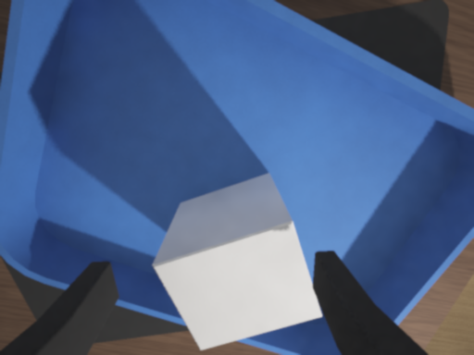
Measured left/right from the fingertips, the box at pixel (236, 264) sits 9 mm to the right.
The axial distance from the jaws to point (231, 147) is 77 mm.
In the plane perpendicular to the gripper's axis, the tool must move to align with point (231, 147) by 7 mm to the right and 33 mm up.
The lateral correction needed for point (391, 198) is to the right.
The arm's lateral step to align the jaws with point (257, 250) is 18 mm to the right.
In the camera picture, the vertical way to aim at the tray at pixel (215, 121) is up.
